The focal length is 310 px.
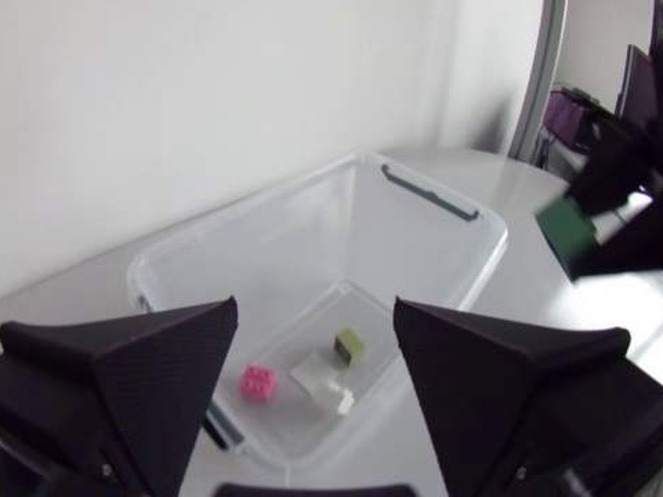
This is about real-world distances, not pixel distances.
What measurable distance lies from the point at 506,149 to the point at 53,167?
5.843 feet

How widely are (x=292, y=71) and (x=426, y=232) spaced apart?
1.209 ft

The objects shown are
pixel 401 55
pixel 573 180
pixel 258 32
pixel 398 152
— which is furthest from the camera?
pixel 398 152

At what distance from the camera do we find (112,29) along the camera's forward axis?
10.17 inches

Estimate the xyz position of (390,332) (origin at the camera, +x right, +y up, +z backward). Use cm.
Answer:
(7.4, -10.5, -37.8)

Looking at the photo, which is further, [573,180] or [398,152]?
[398,152]

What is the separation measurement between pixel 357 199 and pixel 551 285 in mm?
387

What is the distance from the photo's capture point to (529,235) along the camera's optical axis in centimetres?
54.6

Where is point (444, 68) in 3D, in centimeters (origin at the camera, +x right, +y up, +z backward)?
(32.3, 49.5, -73.0)

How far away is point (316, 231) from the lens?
0.34m

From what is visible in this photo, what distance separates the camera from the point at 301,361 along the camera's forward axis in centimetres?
34.0

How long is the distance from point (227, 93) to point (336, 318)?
1.242 feet

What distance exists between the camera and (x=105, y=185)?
38.5 cm

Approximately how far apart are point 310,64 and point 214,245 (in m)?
0.42

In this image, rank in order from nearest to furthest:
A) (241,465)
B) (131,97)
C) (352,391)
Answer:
1. (241,465)
2. (352,391)
3. (131,97)

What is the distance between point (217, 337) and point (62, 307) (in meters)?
0.44

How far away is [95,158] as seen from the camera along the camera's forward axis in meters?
0.35

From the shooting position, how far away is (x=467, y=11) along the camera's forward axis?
25.42 inches

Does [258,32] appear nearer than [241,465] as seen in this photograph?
No

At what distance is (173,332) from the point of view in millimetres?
70

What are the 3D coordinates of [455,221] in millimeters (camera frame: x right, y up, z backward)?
(128, 26, -307)

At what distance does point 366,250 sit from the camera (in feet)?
1.31

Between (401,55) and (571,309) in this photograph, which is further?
(401,55)
